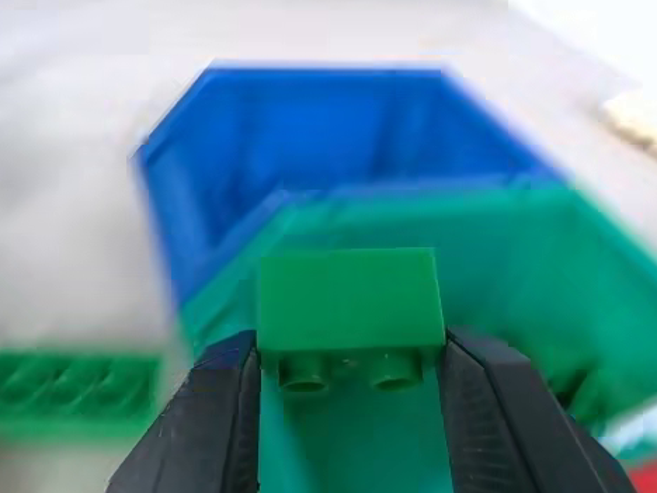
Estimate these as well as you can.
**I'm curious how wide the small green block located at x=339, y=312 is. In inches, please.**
About 0.8 inches

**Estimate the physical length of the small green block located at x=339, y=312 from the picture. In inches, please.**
About 1.2 inches

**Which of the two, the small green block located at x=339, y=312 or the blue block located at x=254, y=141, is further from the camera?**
The blue block

